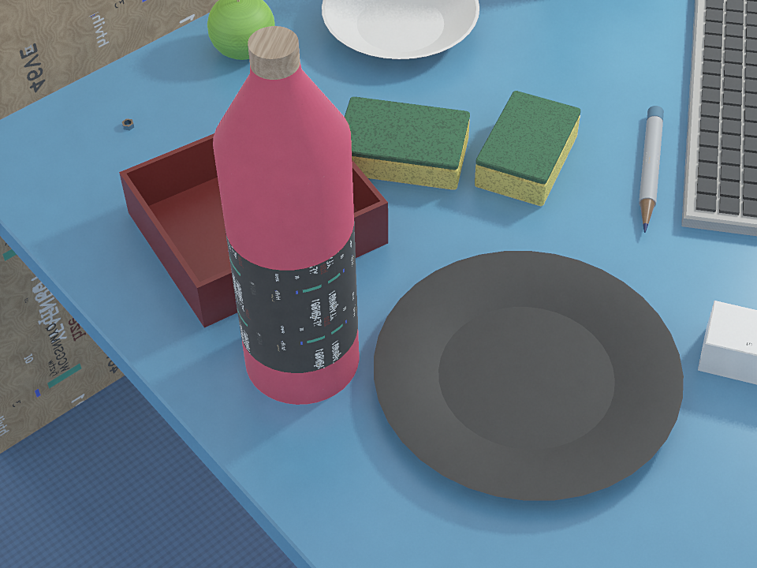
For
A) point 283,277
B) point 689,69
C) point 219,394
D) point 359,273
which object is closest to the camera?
point 283,277

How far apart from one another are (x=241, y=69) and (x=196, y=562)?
745mm

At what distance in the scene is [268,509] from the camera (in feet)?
3.07

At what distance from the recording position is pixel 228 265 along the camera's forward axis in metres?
1.08

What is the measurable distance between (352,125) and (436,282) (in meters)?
0.18

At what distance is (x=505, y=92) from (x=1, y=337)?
799 millimetres

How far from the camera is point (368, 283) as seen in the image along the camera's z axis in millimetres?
1068

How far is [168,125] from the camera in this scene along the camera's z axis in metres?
1.19

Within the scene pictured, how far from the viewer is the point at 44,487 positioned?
1790mm

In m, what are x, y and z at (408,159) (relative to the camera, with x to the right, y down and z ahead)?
(0.025, -0.105, 1.115)

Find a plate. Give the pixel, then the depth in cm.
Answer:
(528, 375), 100.3 cm

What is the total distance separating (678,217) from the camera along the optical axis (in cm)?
111.1

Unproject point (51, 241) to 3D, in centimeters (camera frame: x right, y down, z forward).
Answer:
(-27.2, -3.6, 110.2)

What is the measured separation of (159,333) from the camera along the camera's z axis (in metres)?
1.04

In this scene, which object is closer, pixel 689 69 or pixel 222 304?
pixel 222 304

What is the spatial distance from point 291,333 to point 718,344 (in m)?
0.32

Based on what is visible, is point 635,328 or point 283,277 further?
point 635,328

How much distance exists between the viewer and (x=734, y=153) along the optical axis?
3.723 ft

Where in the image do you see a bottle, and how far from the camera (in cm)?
(289, 226), 84.1 cm
